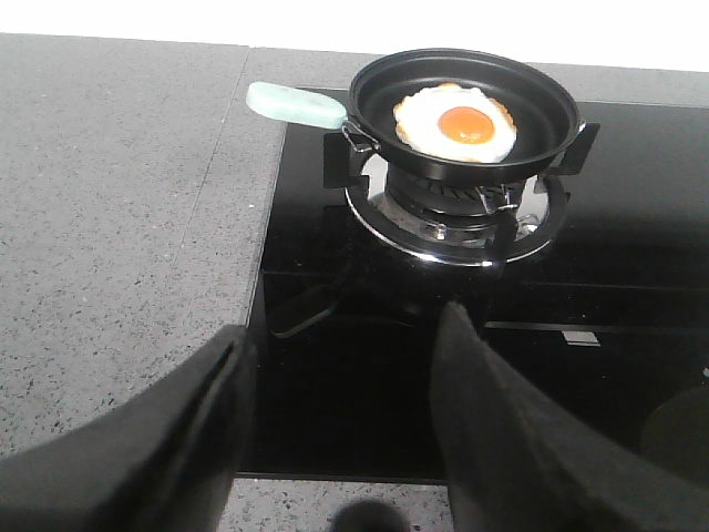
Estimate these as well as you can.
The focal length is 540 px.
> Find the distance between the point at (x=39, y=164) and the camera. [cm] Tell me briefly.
Approximately 47.0 centimetres.
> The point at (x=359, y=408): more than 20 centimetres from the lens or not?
Yep
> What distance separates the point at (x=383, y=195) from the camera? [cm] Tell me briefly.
Approximately 43.3 centimetres.
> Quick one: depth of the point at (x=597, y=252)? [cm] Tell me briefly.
Estimated at 41.4 centimetres.
